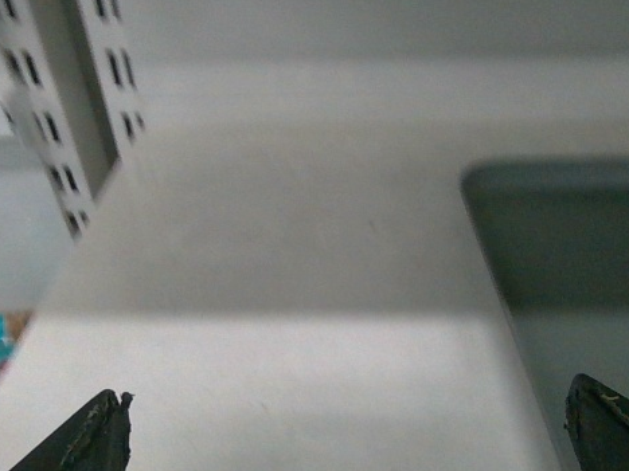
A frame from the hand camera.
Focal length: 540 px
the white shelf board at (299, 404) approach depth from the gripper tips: 9.7 cm
